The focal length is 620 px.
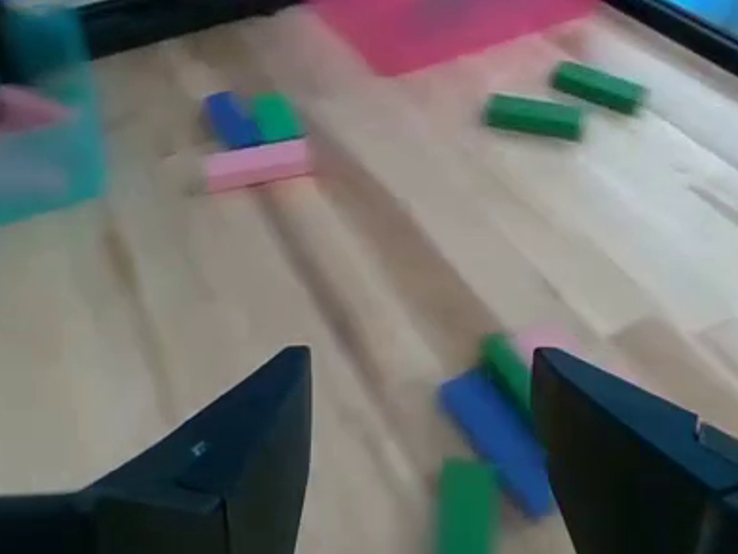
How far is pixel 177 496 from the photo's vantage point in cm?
5.9

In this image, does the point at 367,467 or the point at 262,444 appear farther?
the point at 367,467

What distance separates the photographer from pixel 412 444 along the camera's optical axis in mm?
302

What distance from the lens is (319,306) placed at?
362mm

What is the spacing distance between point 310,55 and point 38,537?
559mm

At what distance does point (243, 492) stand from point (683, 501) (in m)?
0.05

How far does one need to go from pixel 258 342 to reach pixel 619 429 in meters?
0.29

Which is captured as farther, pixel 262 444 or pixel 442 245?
pixel 442 245

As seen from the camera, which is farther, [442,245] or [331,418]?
[442,245]

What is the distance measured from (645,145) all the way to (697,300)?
5.82 inches

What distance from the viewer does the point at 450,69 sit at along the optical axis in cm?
52.7

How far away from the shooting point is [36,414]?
323 millimetres

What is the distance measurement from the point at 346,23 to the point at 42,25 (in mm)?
250

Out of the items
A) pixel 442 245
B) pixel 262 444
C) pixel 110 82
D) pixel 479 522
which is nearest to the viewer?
pixel 262 444

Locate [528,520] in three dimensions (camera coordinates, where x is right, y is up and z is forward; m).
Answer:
(0.071, -0.109, 0.276)

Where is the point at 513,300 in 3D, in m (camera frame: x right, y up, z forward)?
(0.084, -0.014, 0.359)

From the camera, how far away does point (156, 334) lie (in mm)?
354

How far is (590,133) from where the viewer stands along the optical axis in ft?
1.51

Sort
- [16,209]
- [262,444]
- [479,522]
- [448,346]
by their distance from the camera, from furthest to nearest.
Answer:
[16,209]
[448,346]
[479,522]
[262,444]

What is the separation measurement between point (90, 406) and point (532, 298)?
25.0cm

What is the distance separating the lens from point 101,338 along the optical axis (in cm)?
35.3

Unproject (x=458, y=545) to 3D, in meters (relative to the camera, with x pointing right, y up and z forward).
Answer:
(0.037, -0.112, 0.257)

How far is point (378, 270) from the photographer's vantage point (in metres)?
0.38
